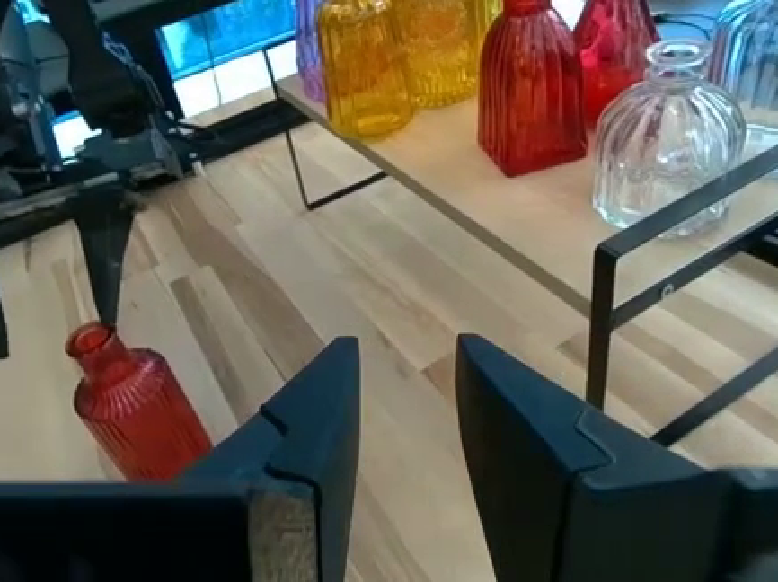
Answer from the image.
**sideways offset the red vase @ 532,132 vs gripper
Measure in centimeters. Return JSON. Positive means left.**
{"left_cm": -9.3}

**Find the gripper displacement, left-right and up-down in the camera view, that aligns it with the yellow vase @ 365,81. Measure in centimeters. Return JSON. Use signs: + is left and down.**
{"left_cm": 0.3, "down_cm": -3.0}

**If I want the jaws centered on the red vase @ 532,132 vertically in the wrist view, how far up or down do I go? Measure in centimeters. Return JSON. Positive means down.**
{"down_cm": -0.7}

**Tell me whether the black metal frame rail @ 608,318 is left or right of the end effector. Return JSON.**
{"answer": "right"}

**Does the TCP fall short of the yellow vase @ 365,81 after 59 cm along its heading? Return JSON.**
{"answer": false}

